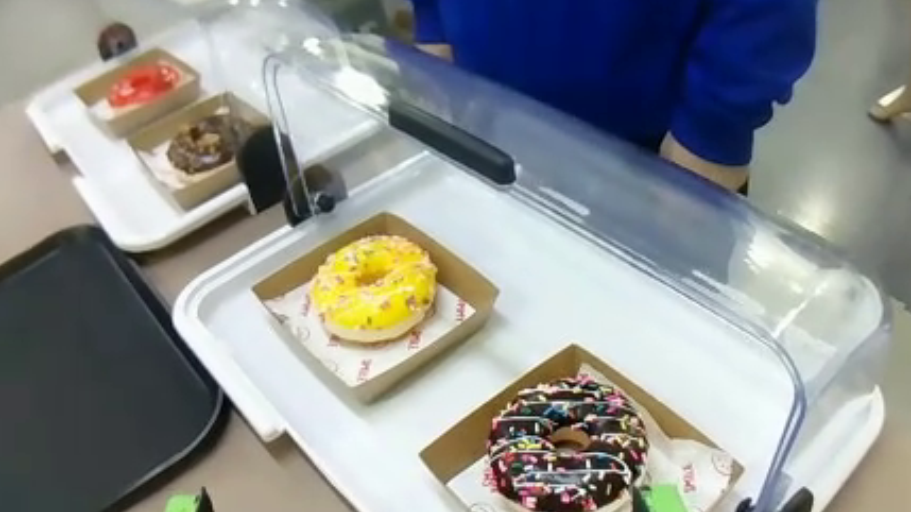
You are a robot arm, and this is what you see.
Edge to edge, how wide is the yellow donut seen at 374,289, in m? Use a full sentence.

The true width of the yellow donut seen at 374,289 is 0.092 m.

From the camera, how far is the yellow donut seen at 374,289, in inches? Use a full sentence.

In this image, the depth of the yellow donut seen at 374,289 is roughly 21.2 in.

